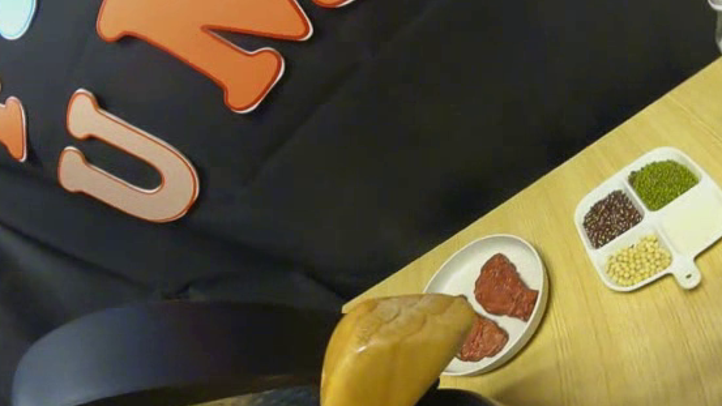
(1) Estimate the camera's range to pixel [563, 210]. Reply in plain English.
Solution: It's roughly 50.1 centimeters from the lens.
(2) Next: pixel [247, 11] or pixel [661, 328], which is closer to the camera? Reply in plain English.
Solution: Looks like pixel [661, 328].
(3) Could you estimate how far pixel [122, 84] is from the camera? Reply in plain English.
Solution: Pixel [122, 84] sits about 52.5 centimeters away.
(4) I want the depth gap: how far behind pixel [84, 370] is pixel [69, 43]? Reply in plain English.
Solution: Pixel [69, 43] sits 38.6 centimeters further back.
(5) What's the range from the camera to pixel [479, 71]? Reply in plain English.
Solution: Maybe 50.3 centimeters.
